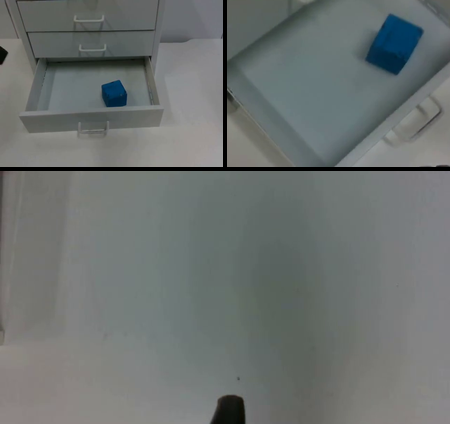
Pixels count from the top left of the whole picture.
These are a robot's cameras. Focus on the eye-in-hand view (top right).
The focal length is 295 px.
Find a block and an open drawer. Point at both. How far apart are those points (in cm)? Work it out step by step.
Block: at (394, 43), depth ≈ 36.4 cm
Open drawer: at (321, 110), depth ≈ 40.2 cm
Gap in the image plane ≈ 12.2 cm
Depth gap = 40.2 - 36.4 = 3.8 cm
Straight-line distance = √(gap in the image plane² + depth gap²) = √(12.2² + 3.8²) = 12.8 cm
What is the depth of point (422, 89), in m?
0.331
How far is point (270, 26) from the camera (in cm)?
33.9
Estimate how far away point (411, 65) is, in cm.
41.4
